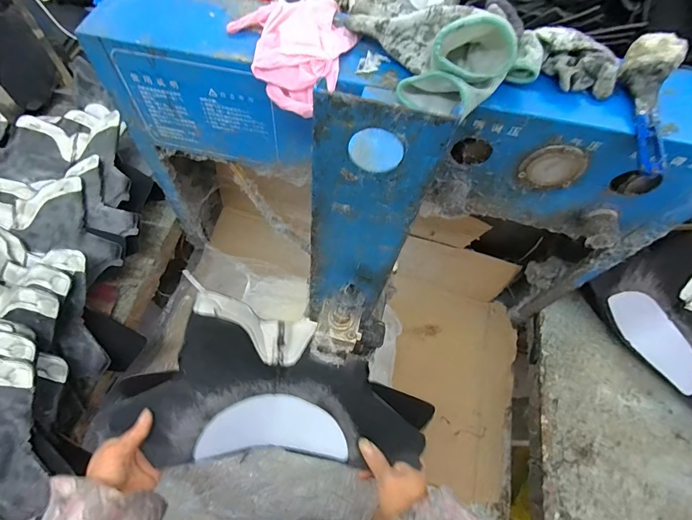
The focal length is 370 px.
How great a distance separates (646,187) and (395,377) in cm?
44.5

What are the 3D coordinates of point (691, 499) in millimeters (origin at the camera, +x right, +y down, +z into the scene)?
(493, 345, 563)

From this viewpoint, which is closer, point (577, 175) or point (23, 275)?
point (577, 175)

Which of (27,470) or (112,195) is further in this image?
(112,195)

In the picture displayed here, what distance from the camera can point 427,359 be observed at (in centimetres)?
69.2

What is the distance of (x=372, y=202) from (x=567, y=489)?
0.594 metres

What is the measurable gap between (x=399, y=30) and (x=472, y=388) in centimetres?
57.7

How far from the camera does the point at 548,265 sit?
1.955ft

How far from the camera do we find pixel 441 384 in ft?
2.225

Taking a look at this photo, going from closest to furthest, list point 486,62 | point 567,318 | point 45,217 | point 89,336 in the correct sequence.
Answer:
point 486,62 < point 89,336 < point 45,217 < point 567,318

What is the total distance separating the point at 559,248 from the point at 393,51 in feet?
1.501

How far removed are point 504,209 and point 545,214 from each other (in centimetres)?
4.5

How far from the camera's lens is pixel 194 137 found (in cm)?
46.1

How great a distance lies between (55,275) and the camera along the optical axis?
51.1 cm

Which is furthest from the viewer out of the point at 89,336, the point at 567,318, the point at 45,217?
the point at 567,318

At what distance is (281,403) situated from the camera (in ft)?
1.478

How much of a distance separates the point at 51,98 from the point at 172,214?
49.4 cm

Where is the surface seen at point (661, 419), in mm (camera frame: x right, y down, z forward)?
(486, 250, 608)

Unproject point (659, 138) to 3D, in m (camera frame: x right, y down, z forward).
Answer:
(0.272, -0.106, 0.348)

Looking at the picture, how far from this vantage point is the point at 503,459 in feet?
2.045

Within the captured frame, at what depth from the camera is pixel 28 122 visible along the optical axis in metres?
0.641

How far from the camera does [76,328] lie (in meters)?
0.512

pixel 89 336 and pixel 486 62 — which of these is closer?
pixel 486 62
